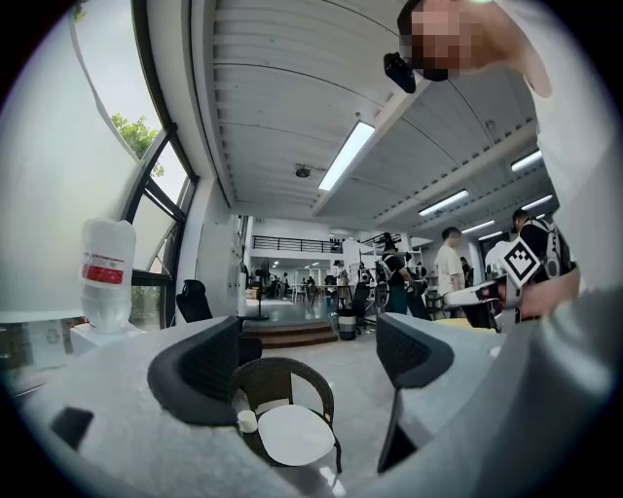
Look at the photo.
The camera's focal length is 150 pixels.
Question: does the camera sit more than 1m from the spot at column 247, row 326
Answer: yes

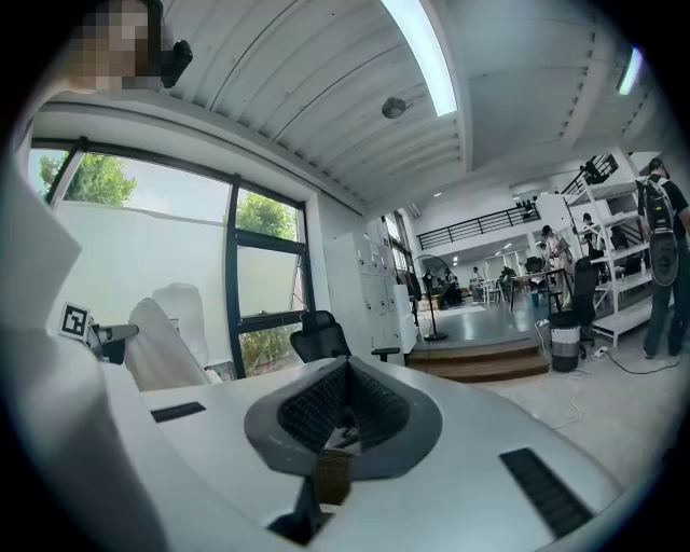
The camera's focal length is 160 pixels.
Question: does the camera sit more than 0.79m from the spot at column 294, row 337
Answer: yes

